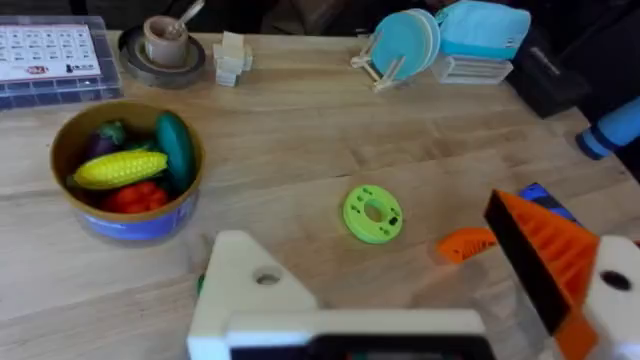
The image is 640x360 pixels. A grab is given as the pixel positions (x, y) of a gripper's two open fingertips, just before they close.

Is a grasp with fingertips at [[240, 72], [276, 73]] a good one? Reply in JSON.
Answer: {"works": false, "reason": "finger_hits_object"}

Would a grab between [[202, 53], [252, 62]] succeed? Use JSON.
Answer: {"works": true}

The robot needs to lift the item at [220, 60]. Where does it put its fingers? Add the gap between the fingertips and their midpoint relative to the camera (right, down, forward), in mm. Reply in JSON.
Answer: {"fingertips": [[207, 58], [247, 63]], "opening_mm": 62, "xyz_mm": [-141, -193, 571]}

